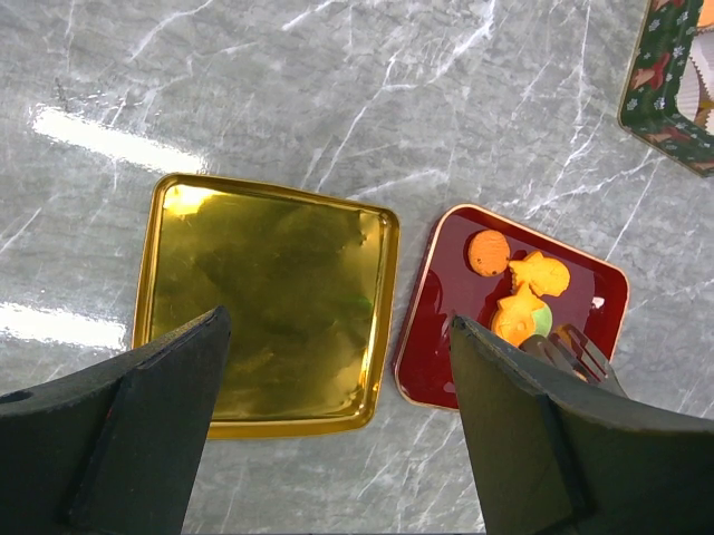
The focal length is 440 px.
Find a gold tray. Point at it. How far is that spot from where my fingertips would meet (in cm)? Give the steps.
Where the fingertips would meet: pixel (337, 322), depth ~ 14.9 cm
Gold tray: pixel (268, 268), depth ~ 31.3 cm
Ahead = object depth - fingertip depth = 31.3 - 14.9 = 16.4 cm
Right of the fingertips ~ -5.6 cm
Down from the fingertips ~ -1.9 cm
Total distance = sqrt(ahead**2 + right**2 + down**2) = sqrt(16.4**2 + (-5.6)**2 + (-1.9)**2) = 17.4 cm
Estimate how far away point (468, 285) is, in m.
0.38
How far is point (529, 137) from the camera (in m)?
0.39
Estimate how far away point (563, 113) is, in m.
0.41
